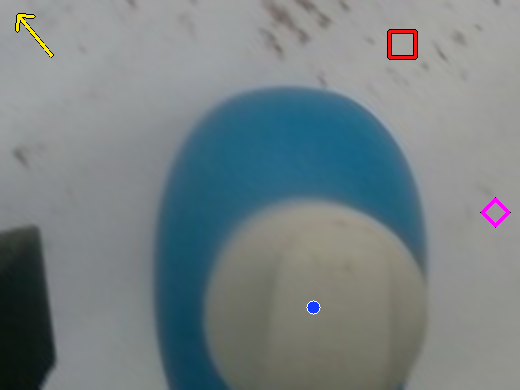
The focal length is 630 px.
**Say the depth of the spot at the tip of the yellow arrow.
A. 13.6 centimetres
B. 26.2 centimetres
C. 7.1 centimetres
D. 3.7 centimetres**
B

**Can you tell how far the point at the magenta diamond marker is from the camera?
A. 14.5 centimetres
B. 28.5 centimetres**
B

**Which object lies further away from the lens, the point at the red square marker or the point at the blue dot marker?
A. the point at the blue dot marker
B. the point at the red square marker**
B

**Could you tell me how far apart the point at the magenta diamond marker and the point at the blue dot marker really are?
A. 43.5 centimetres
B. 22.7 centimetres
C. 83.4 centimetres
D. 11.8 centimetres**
B

